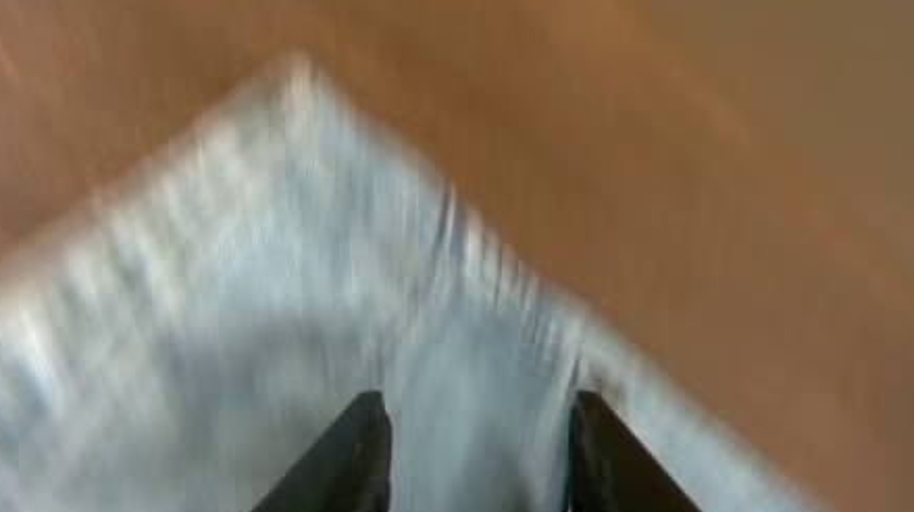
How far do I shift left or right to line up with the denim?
Roughly 0.060 m to the left.
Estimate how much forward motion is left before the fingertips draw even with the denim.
That'd be 0.008 m.
